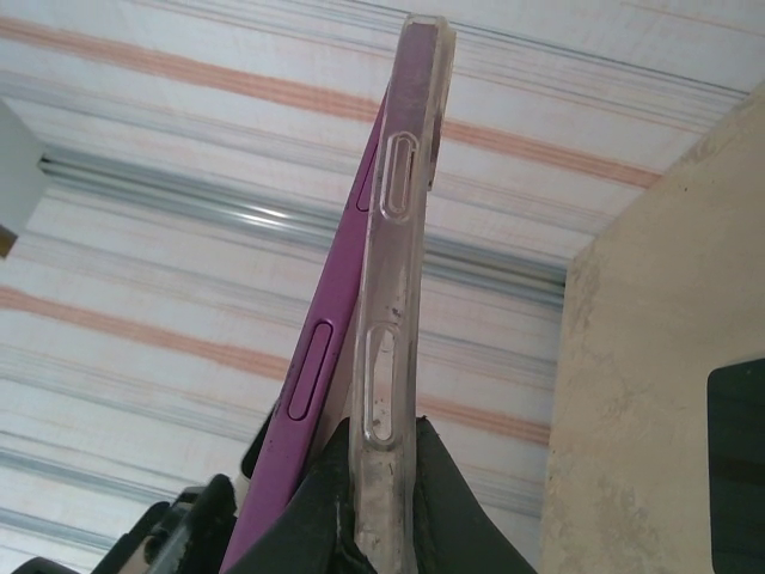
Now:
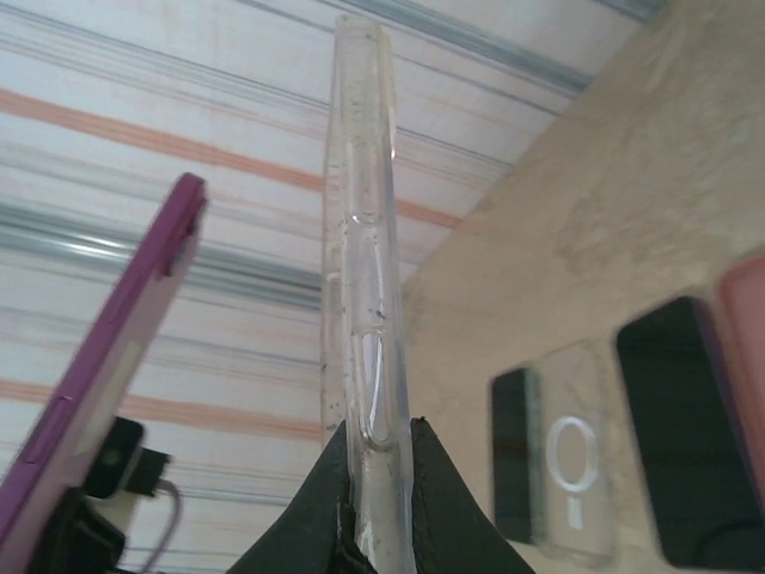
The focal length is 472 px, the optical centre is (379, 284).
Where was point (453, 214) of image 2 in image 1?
[649, 169]
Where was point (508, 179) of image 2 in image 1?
[741, 113]
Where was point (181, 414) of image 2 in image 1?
hidden
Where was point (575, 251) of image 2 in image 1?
out of view
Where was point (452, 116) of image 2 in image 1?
[667, 30]
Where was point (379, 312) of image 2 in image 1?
moved
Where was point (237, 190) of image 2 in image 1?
hidden
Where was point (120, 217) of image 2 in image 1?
[280, 185]
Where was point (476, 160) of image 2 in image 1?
[693, 91]
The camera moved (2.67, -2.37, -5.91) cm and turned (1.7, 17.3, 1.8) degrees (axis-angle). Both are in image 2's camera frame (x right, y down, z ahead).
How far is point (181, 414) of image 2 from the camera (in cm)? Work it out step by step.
Same point in image 1: hidden, so can't triangulate
Depth ≈ 75.3 cm
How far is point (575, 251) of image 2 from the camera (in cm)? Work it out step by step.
Same point in image 1: out of view, so can't triangulate
Depth ≈ 41.3 cm
